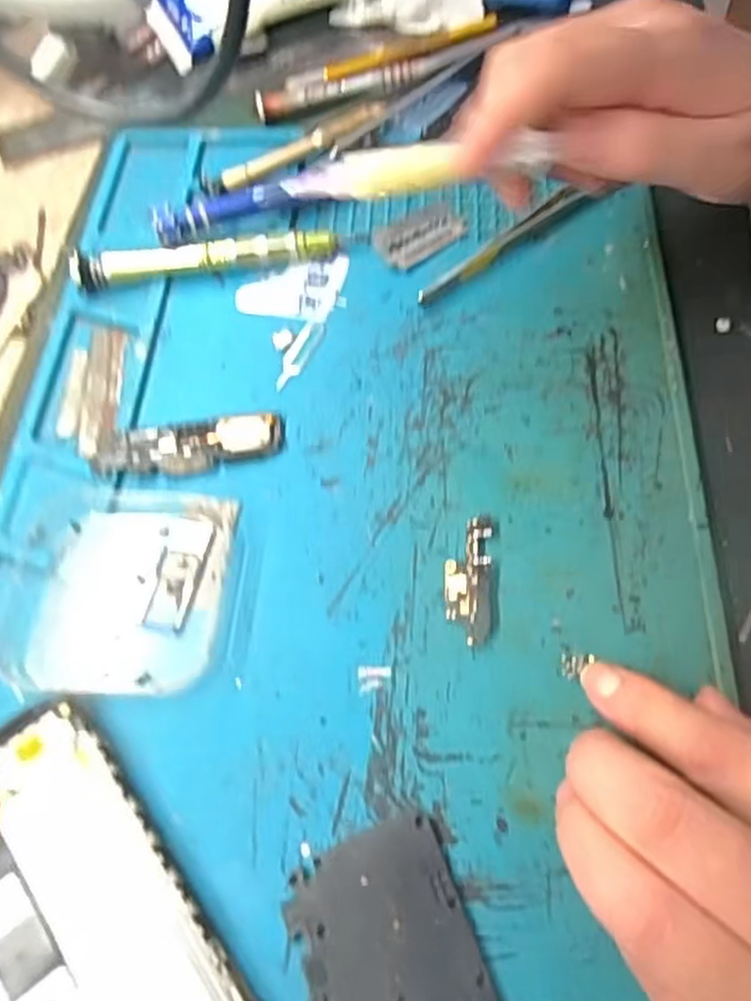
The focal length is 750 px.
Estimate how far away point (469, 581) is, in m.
0.248
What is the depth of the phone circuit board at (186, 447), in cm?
27.3
